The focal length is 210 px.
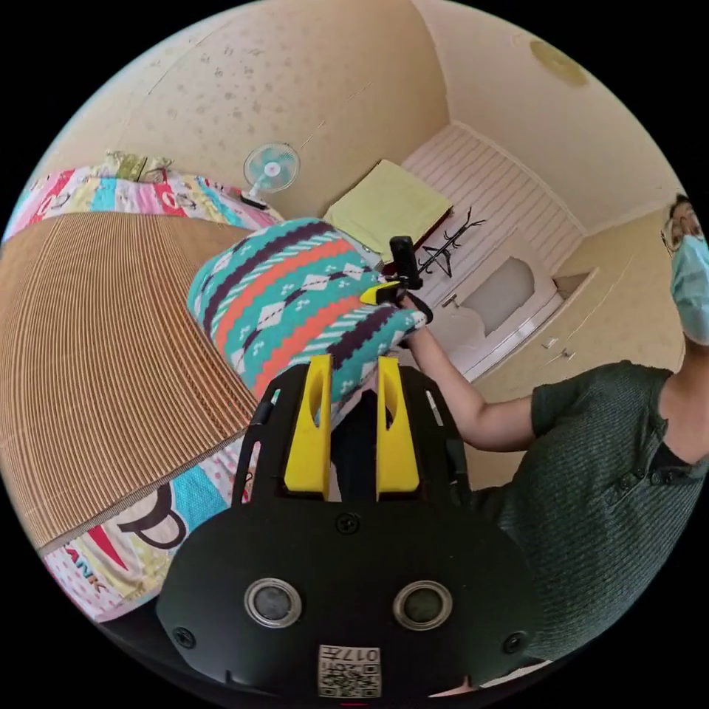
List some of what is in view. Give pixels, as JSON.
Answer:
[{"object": "small fan", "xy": [271, 170]}, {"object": "indigo sweater", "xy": [295, 295]}, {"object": "woven mat", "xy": [96, 354]}, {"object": "bright patterned bedsheet", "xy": [133, 532]}, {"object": "person", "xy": [591, 458]}]

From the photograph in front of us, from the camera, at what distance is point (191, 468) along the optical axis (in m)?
0.221

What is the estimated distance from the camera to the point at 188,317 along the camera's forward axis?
1.206 ft
